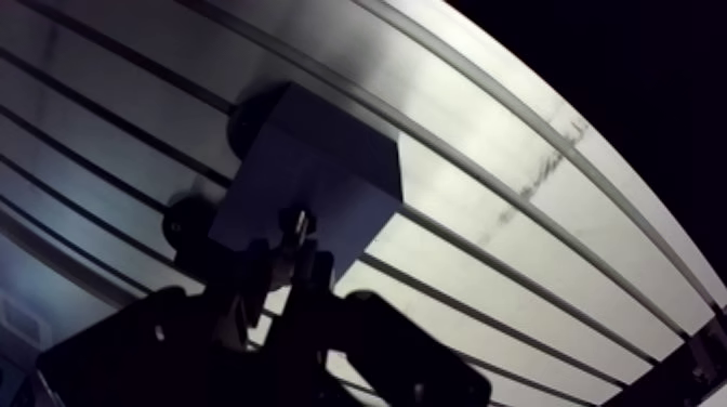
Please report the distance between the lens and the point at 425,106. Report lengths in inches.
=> 9.4 in
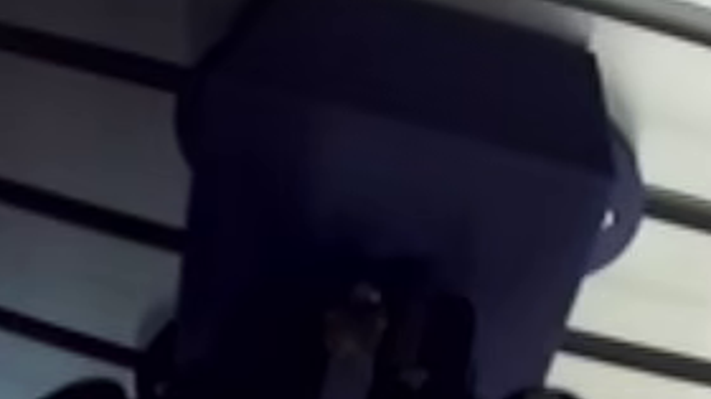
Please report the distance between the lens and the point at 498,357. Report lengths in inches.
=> 7.2 in
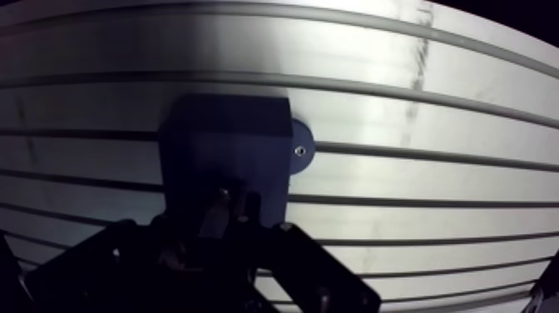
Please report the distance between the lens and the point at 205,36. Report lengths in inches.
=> 8.1 in
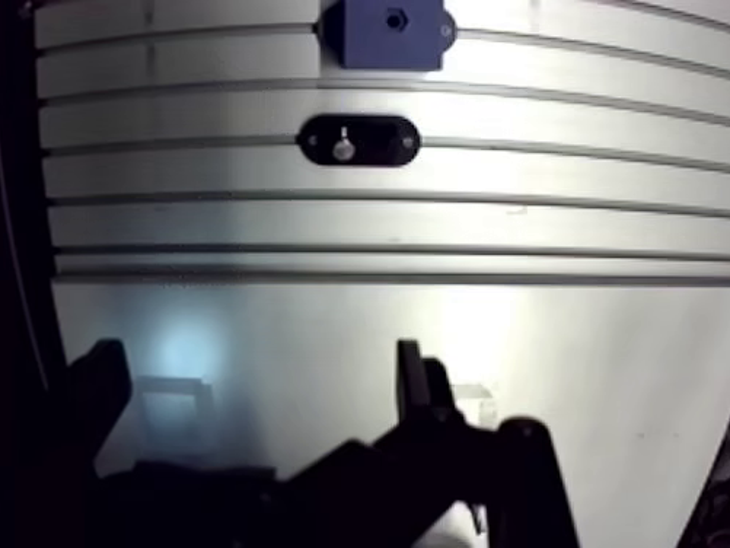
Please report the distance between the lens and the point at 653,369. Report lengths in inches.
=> 22.1 in
